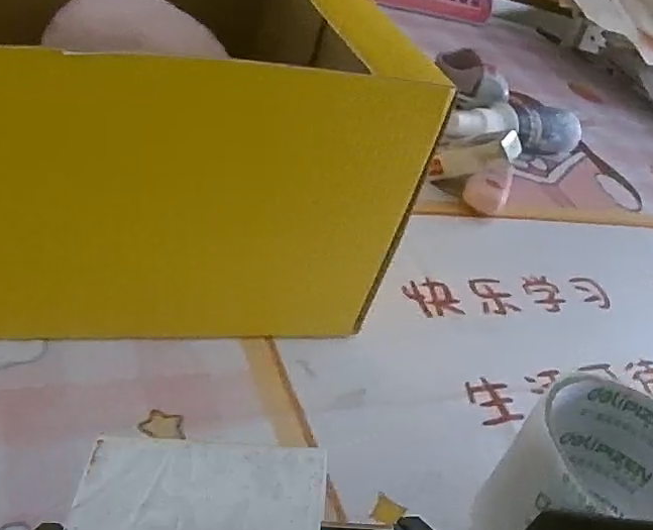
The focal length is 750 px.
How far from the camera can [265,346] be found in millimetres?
298

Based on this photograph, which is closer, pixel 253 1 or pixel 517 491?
pixel 517 491

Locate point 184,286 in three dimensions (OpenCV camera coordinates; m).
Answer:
(-0.051, 0.007, 0.270)

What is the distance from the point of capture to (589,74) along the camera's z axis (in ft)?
2.493

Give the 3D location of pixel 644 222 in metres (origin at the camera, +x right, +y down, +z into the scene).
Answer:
(0.229, -0.035, 0.509)

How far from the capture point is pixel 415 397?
0.992 ft

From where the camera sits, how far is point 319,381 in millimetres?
293

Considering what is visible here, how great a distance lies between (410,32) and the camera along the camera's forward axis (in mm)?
668

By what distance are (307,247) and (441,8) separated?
1.765 ft

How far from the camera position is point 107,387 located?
0.259 metres

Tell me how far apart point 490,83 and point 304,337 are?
293mm

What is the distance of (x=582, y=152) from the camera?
571mm

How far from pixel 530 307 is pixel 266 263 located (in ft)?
0.542

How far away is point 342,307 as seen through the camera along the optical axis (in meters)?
0.303

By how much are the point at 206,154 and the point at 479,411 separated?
15.7 cm

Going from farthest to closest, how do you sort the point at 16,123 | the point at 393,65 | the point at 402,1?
the point at 402,1 > the point at 393,65 > the point at 16,123

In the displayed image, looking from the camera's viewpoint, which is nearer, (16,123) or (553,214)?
(16,123)

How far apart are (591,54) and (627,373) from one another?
568 mm

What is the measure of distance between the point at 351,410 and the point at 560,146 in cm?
32.4

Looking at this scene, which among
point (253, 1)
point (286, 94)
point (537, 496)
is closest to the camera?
point (537, 496)

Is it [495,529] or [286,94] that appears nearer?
[495,529]

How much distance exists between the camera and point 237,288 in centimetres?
27.8

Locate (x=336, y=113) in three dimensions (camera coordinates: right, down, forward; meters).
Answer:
(0.004, -0.049, 0.239)
